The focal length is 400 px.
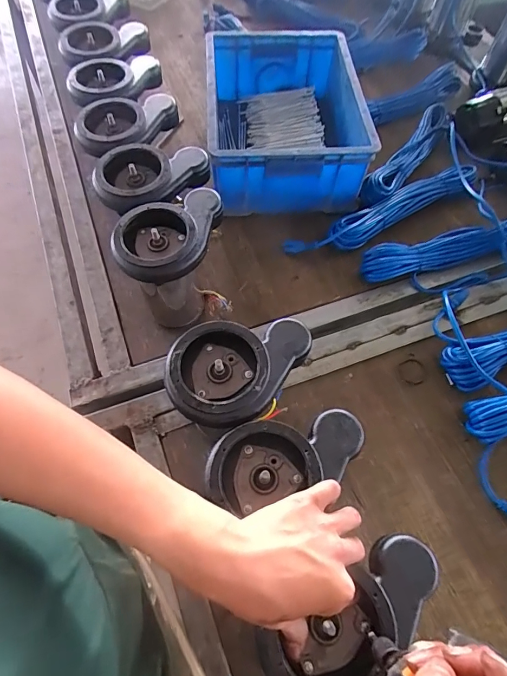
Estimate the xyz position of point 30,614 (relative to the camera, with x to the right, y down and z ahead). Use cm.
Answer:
(-14.5, 18.0, 26.1)

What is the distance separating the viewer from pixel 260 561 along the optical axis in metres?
0.284

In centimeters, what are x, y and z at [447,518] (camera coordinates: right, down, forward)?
(26.8, 25.0, 55.4)

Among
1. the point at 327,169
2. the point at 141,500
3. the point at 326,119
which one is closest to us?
the point at 141,500

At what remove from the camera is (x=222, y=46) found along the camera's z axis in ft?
2.955

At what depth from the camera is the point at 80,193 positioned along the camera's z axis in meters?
0.808

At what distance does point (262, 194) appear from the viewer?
761 mm

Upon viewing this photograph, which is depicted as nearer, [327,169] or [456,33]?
[327,169]

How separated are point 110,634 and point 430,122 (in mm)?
1090

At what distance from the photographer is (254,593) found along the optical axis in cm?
27.8

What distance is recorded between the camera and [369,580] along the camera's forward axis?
350mm

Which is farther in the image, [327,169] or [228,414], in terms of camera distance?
[327,169]

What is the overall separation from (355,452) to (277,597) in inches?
6.64

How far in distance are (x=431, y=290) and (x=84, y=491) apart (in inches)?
26.78

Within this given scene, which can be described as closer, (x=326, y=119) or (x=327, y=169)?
(x=327, y=169)

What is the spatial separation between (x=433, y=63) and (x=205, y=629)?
1.518 meters

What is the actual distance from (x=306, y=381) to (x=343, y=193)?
1.281 feet

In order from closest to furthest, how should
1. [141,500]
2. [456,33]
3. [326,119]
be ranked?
1. [141,500]
2. [326,119]
3. [456,33]

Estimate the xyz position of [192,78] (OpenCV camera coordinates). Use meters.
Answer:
(-0.165, -0.698, 1.080)

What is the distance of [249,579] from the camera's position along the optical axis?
0.278 meters

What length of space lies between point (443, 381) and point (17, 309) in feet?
6.056

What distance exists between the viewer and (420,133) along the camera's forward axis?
91.2 cm

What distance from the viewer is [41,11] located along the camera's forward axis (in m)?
0.838
